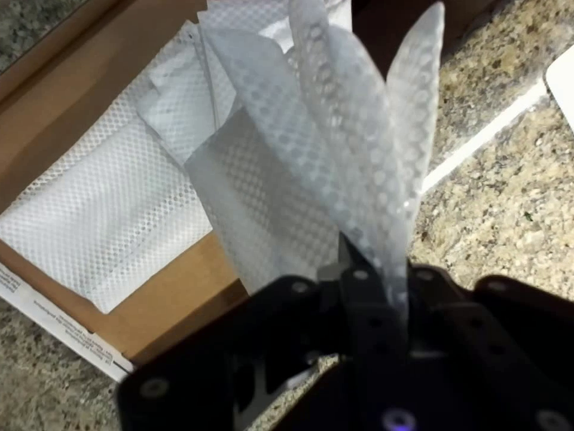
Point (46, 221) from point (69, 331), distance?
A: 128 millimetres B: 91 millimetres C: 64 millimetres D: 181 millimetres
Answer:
A
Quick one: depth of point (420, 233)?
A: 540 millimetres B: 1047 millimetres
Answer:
A
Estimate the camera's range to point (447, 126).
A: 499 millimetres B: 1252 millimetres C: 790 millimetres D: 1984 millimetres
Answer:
A
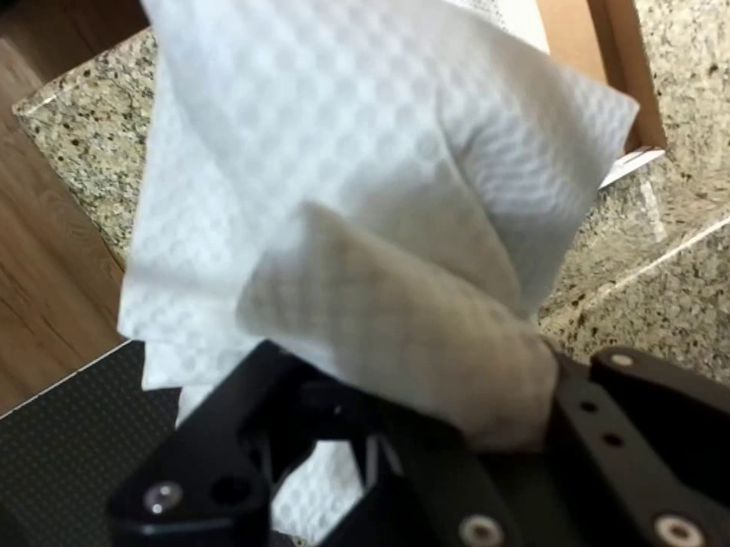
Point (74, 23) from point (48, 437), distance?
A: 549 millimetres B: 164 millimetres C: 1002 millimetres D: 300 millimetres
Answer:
C
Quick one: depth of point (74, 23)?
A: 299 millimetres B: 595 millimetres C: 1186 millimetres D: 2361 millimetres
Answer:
C
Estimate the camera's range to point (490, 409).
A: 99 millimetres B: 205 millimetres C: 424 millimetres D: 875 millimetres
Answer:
A
